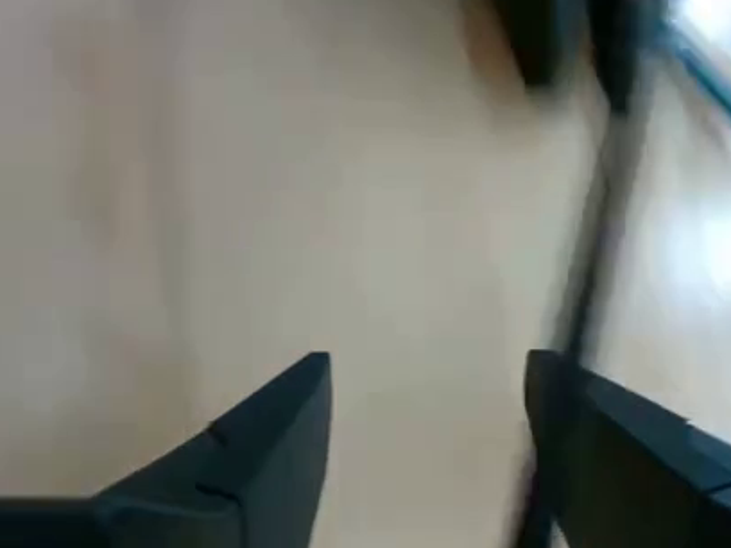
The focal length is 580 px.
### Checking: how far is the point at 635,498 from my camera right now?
6.8 cm

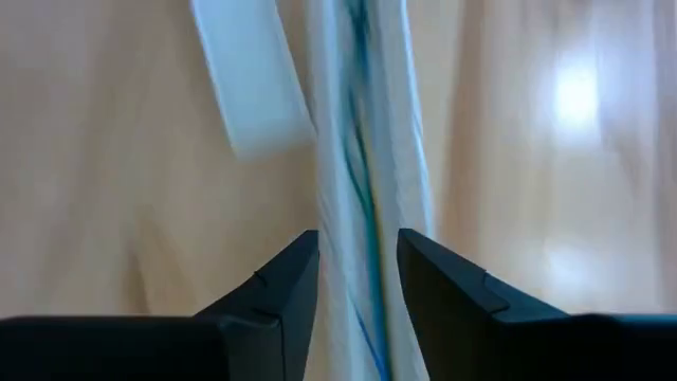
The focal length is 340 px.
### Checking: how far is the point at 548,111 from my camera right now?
26.6 cm

